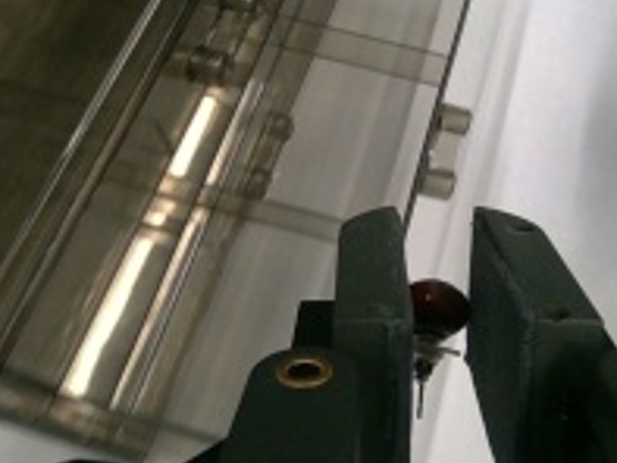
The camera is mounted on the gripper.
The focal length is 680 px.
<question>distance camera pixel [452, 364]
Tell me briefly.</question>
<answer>Pixel [452, 364] sits about 239 millimeters away.</answer>
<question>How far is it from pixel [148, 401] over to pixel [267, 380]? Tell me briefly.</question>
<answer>It's about 175 millimeters.</answer>
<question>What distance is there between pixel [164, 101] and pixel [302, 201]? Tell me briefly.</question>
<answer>Estimated: 98 millimeters.</answer>
